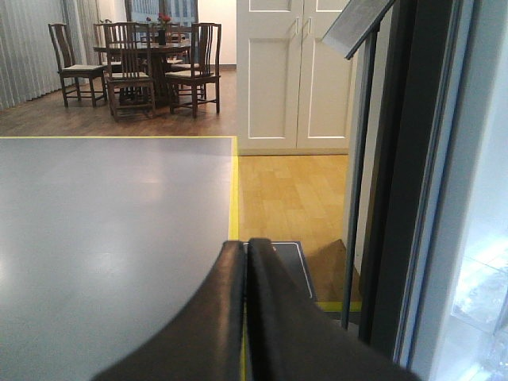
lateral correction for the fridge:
right
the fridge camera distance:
465 mm
